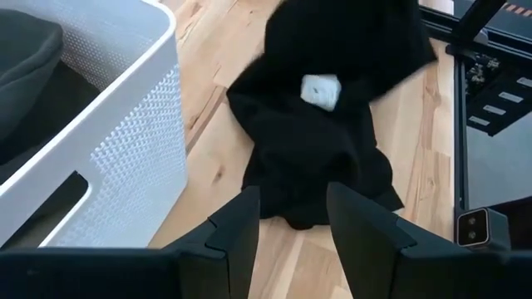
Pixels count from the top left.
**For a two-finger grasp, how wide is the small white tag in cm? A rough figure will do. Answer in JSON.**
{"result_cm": 5}

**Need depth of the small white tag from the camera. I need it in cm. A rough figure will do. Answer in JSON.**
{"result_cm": 37}

